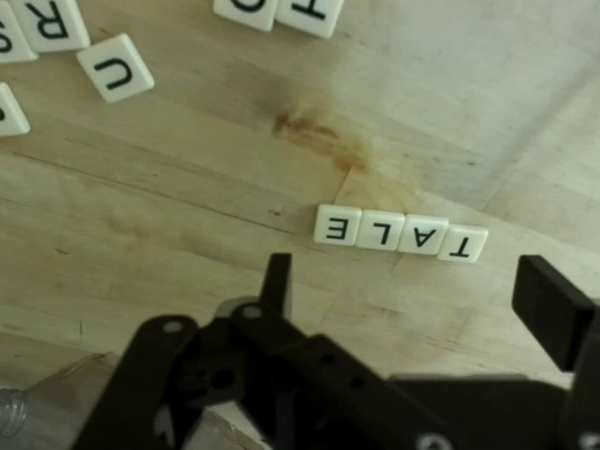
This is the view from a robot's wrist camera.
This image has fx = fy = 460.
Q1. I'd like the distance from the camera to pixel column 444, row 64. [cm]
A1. It's 15.5 cm away.

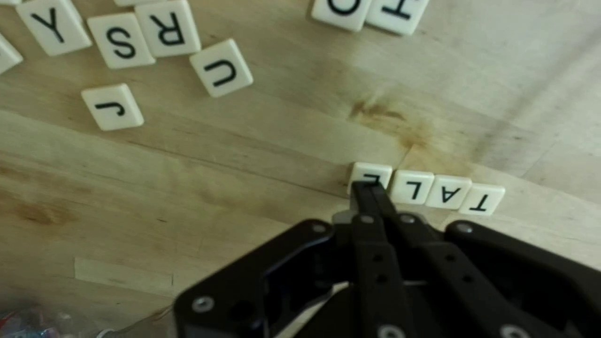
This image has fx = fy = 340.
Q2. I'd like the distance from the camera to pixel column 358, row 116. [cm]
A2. It's 15.0 cm away.

